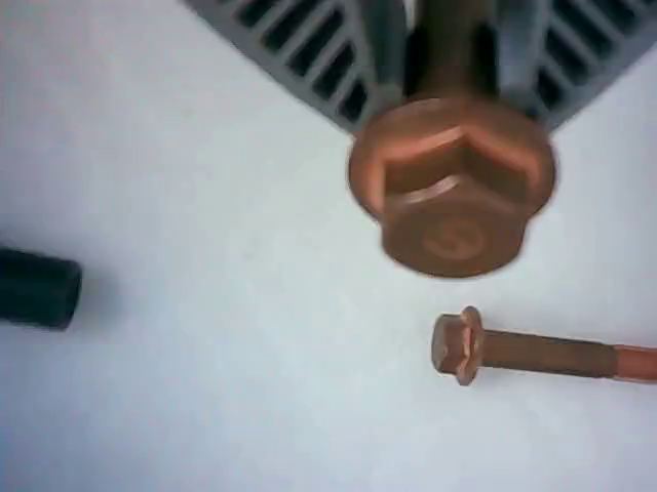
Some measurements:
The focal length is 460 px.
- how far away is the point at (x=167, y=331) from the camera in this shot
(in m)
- Looks like 0.30 m.
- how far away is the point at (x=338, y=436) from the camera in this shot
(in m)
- Looks like 0.28 m.
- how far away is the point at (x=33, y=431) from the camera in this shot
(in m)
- Looks like 0.32 m.
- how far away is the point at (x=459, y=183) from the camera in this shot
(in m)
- Looks like 0.06 m.
